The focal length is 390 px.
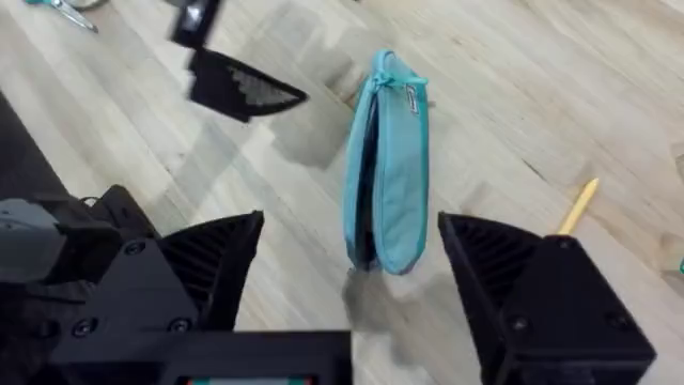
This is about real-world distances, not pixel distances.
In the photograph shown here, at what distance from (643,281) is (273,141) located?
428mm

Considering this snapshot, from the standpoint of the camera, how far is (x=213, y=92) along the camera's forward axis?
31.7 cm

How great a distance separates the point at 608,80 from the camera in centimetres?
42.2

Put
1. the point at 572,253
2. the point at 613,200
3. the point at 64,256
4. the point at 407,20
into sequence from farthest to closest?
the point at 407,20 > the point at 613,200 > the point at 64,256 > the point at 572,253

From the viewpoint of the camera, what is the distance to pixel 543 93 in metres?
0.43

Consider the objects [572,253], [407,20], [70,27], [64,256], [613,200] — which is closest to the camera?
[572,253]

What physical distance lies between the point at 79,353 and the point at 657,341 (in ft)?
1.52

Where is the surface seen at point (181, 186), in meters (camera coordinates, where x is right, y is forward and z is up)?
(-0.218, 0.515, 0.000)

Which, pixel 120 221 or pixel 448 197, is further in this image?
pixel 120 221

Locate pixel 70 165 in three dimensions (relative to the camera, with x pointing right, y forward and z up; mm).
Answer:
(-397, 561, 31)

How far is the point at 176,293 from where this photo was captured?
0.395 feet

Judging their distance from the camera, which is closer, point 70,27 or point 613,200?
point 613,200

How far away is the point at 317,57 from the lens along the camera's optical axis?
19.91 inches

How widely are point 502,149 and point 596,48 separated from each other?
152mm

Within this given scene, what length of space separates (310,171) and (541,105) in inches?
10.76

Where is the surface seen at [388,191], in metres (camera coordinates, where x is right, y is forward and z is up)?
(0.039, 0.368, -0.005)

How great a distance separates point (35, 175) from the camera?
575 millimetres

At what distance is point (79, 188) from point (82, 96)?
5.55 inches

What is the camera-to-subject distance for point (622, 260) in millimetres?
388

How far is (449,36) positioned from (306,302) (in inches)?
14.08

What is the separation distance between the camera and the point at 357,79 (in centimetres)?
48.8

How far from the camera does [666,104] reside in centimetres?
40.6
